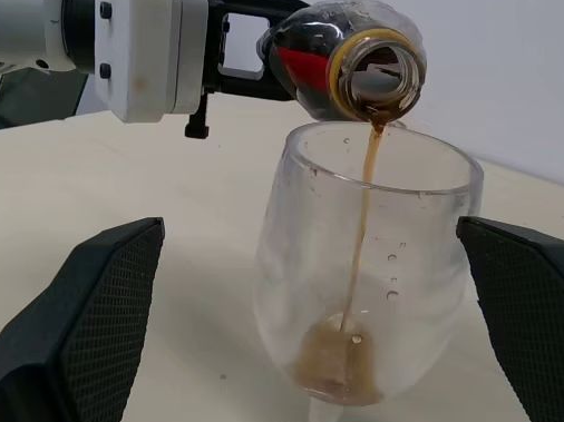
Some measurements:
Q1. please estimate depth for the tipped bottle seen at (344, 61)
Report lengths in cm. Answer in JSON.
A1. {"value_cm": 14}

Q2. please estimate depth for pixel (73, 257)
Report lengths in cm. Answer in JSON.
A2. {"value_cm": 7}

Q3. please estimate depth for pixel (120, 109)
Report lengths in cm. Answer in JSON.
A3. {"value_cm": 15}

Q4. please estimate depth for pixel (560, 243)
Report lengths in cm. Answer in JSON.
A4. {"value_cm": 8}

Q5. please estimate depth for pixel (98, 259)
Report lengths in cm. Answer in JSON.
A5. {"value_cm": 7}

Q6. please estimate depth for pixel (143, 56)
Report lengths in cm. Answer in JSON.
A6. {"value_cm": 14}

